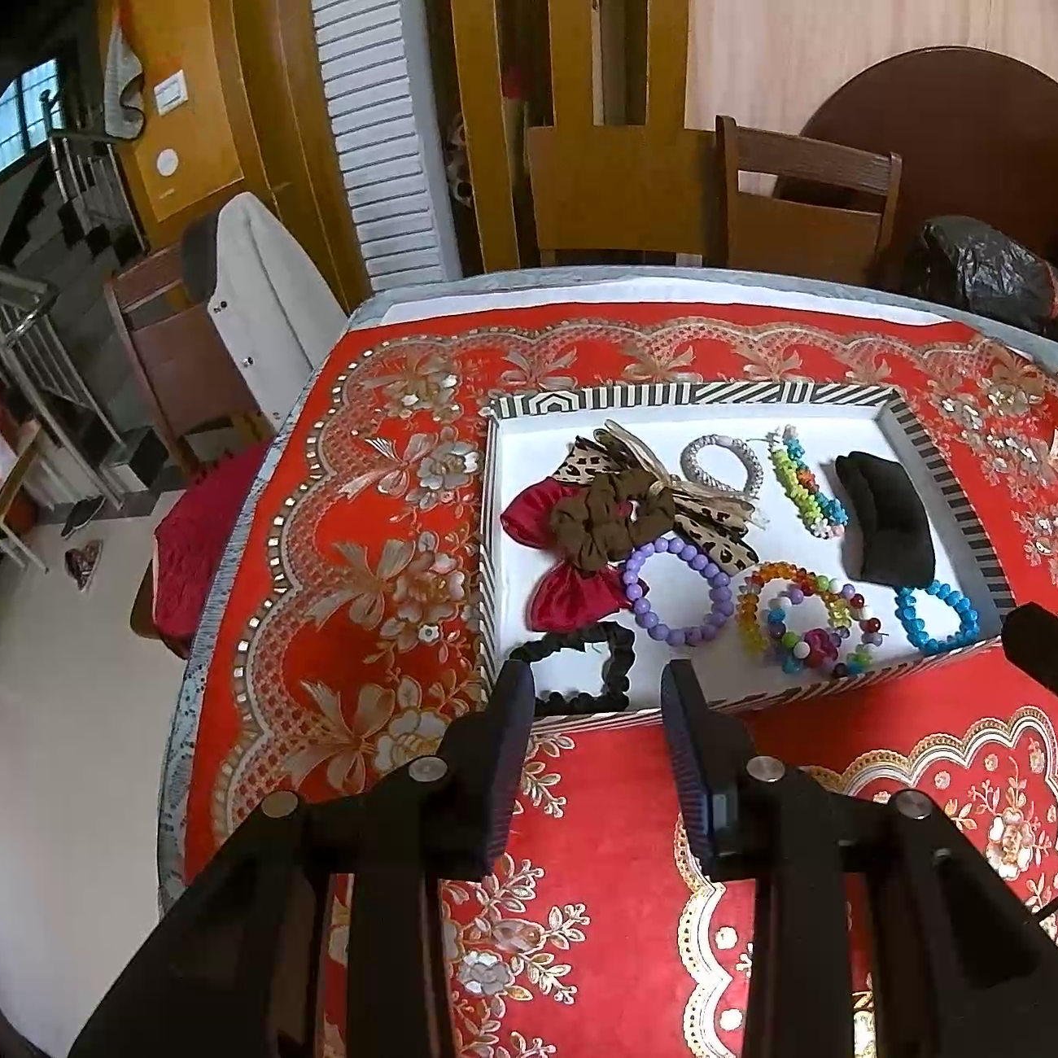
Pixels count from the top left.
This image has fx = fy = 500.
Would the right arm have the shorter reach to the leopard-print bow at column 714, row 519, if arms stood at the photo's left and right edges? Yes.
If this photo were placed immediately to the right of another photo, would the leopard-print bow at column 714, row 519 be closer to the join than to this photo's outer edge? No.
